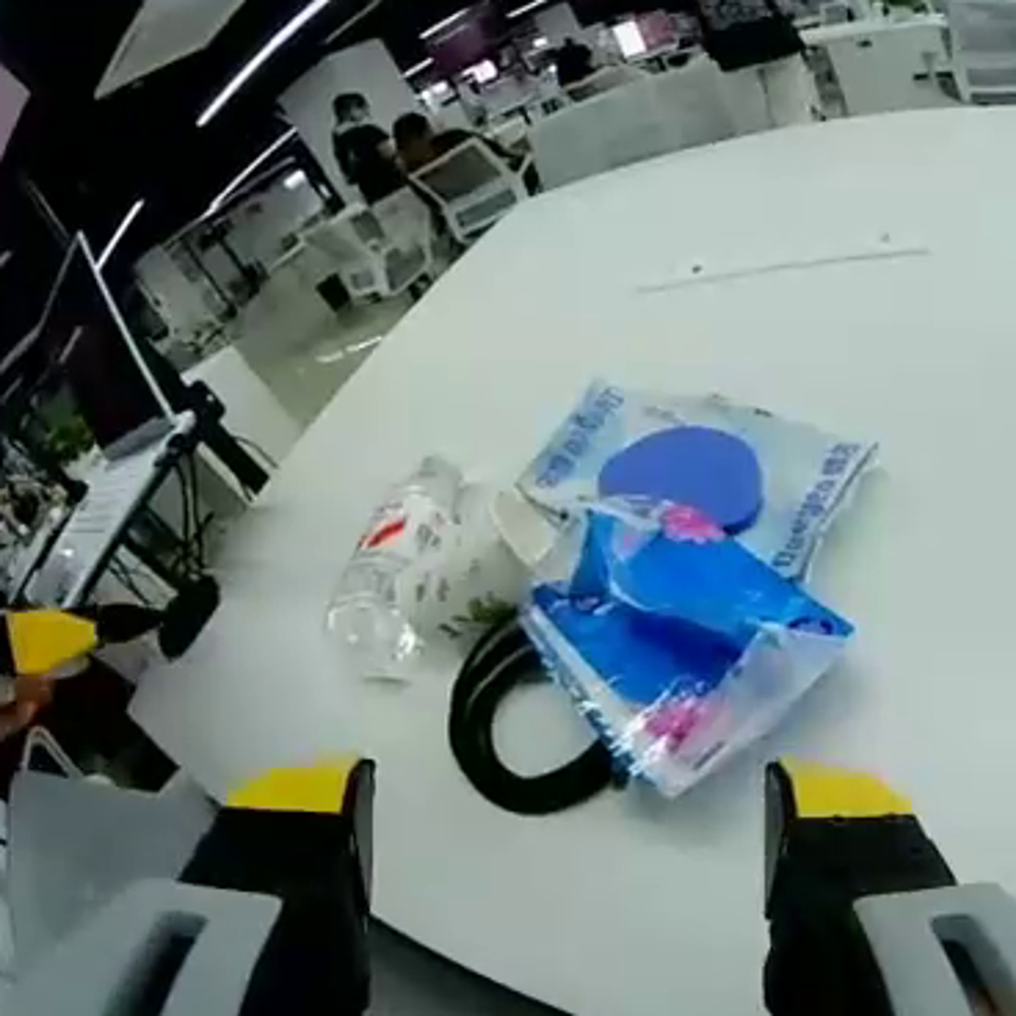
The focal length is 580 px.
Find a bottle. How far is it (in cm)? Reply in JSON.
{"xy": [365, 619], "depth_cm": 34.5}
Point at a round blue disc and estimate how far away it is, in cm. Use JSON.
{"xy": [697, 467], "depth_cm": 34.2}
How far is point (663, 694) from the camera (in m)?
0.224
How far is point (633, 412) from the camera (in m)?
0.401
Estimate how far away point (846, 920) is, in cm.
5.4
